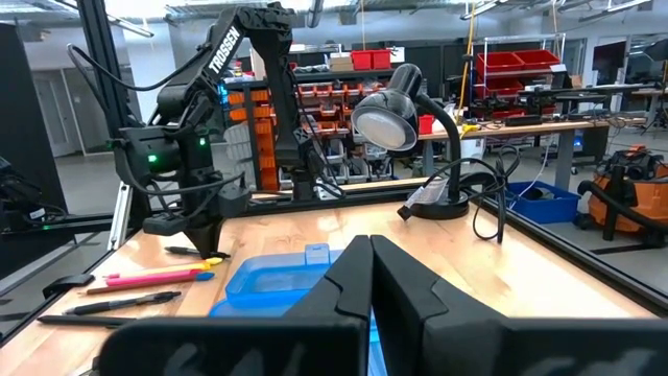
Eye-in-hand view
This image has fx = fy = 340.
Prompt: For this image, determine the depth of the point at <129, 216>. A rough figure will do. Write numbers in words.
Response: Sixty-seven centimetres

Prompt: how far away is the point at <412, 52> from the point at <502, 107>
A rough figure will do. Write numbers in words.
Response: One hundred fifty-four centimetres

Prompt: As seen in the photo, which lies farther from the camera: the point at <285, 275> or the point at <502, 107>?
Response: The point at <502, 107>

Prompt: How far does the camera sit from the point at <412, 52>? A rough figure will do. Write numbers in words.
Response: Three hundred seventy-five centimetres

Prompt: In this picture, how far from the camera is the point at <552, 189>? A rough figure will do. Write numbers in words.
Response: Two hundred thirty-three centimetres

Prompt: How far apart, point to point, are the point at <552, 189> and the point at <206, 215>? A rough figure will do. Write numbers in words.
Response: Two hundred forty-nine centimetres

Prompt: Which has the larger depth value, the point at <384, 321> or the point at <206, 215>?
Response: The point at <206, 215>

